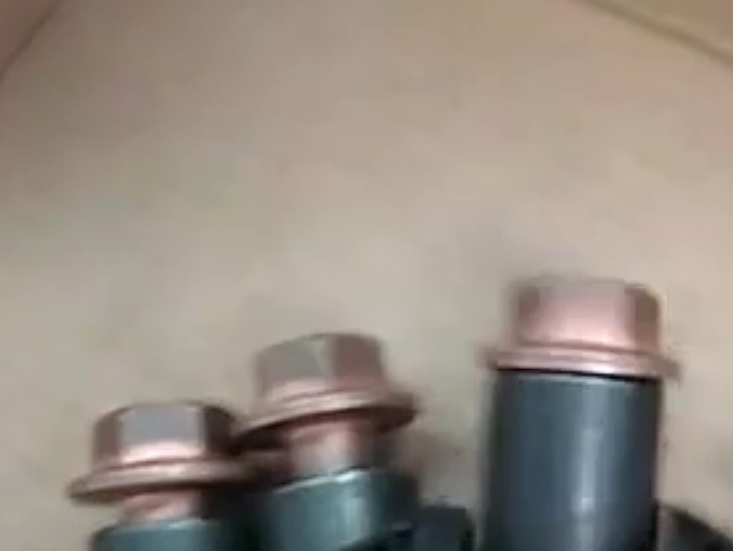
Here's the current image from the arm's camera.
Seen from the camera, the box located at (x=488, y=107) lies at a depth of 0.170 metres.
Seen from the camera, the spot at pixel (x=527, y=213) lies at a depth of 0.164 metres.
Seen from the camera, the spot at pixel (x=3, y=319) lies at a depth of 0.179 metres.
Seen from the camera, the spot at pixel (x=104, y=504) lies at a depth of 0.150 metres.
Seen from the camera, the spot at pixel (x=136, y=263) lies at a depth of 0.177 metres.
